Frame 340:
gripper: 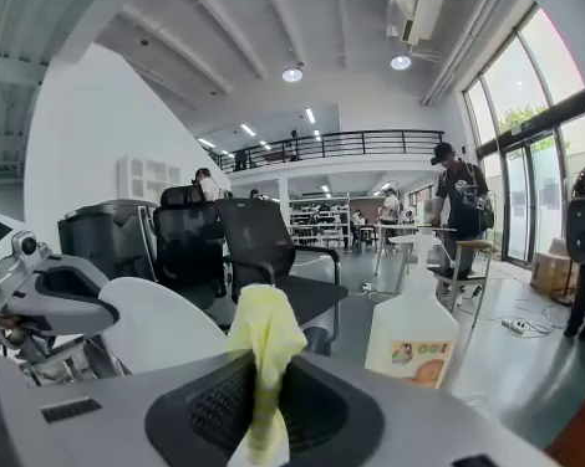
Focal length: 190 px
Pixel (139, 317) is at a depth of 9.7 cm.
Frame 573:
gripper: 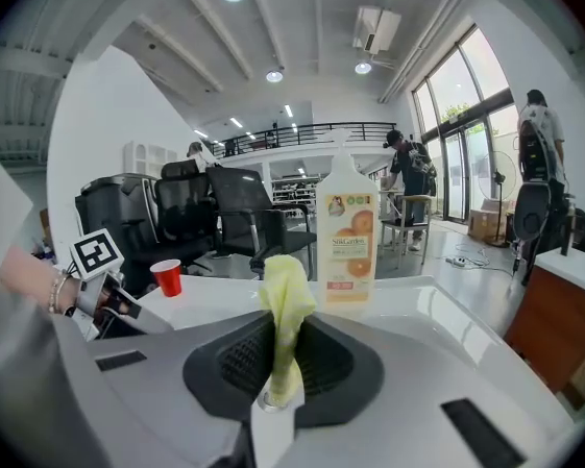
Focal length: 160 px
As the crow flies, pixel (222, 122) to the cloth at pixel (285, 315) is 739.2 cm.
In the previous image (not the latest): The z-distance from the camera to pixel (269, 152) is 611.4 cm.
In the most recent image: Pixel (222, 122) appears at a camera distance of 520.6 cm.
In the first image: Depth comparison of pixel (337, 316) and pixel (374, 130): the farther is pixel (374, 130).
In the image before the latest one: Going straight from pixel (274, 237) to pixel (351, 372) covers 112.0 cm.
